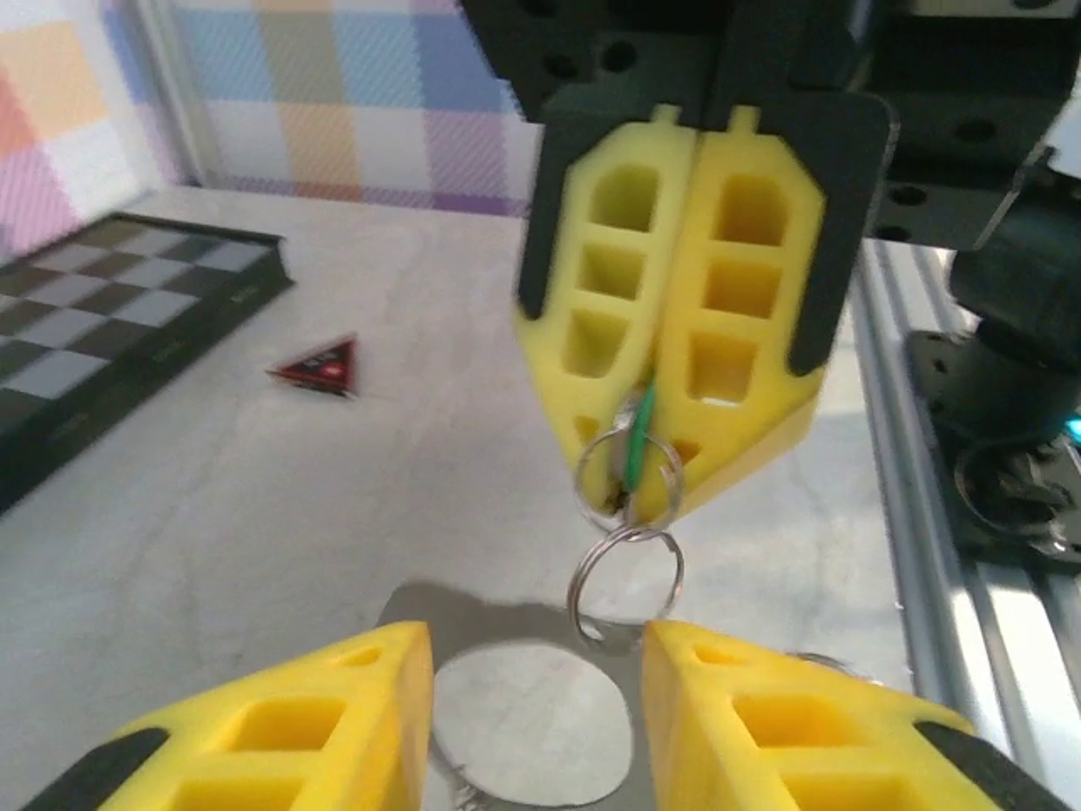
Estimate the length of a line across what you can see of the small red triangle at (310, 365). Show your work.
Real size ≈ 5.1 cm
Edge pixels: (277, 365), (353, 365)
Size in the image = 353 - 277 = 76 px
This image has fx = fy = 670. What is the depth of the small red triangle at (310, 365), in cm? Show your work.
Distance from the camera = focal length × real size / size in the image = 670 × 5.1 / 76 = 45.0 cm
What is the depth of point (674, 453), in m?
0.104
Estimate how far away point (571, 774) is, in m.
0.248
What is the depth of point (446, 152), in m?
0.712
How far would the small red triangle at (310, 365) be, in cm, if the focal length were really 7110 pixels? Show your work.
Distance from the camera = focal length × real size / size in the image = 7110 × 5.1 / 76 = 477.1 cm
